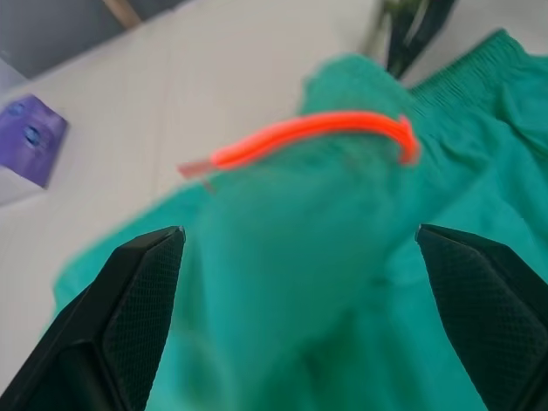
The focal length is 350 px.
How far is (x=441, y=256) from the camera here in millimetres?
91

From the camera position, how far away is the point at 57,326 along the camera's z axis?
61 mm

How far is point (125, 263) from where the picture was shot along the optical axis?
0.239ft

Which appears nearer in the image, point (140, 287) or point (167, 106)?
point (140, 287)

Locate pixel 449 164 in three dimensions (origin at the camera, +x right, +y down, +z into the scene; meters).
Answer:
(0.106, -0.025, 0.208)

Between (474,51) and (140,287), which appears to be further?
(474,51)

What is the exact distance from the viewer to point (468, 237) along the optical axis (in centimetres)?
8.3

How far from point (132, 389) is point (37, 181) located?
479 millimetres

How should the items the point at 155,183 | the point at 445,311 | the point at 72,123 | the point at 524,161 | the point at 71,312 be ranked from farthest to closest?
the point at 72,123, the point at 155,183, the point at 524,161, the point at 445,311, the point at 71,312

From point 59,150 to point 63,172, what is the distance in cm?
5.1

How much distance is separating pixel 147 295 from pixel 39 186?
469 mm

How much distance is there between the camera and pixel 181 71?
0.454m

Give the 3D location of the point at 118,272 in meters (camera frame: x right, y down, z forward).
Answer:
(-0.032, 0.014, 0.070)

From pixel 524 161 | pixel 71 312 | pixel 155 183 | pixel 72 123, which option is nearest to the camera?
pixel 71 312

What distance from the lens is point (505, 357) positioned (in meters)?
0.066

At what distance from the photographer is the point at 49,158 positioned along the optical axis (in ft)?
1.536

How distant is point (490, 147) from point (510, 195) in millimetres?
32

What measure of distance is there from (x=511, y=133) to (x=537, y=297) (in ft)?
0.592

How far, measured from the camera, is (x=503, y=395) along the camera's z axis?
0.217 ft

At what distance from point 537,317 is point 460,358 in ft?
0.089

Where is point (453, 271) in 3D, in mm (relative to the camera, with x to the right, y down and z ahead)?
(44, 16, 84)

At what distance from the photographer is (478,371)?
0.074 meters

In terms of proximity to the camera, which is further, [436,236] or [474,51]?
[474,51]
